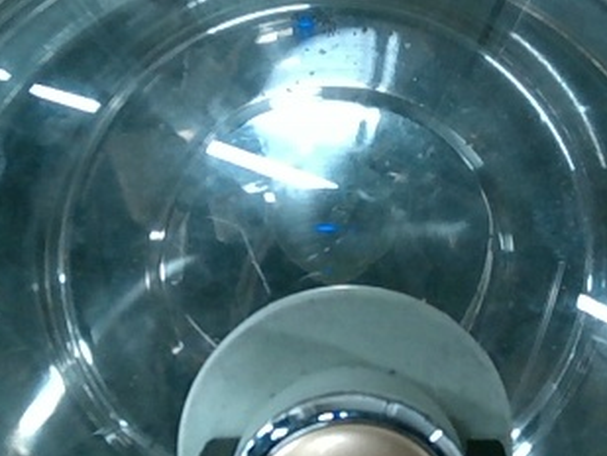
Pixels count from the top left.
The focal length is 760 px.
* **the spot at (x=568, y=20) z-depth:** 17.9 cm
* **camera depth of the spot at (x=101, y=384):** 22.5 cm
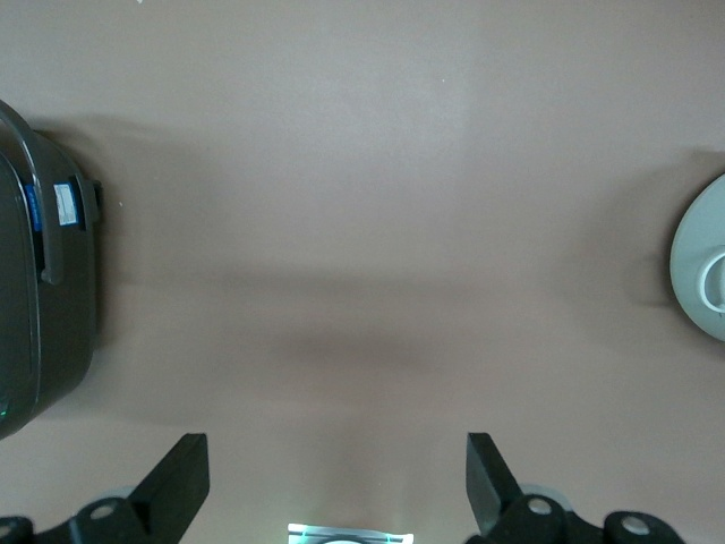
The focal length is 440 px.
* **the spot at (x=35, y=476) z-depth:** 66.2 cm
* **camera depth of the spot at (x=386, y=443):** 64.6 cm
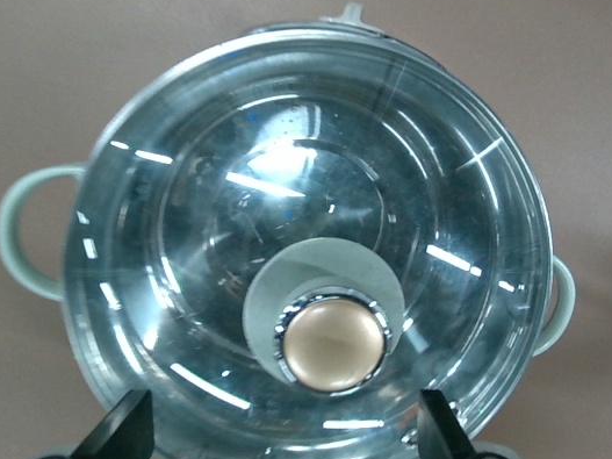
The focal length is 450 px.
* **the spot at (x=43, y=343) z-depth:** 36.0 cm
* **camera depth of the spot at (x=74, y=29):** 30.8 cm
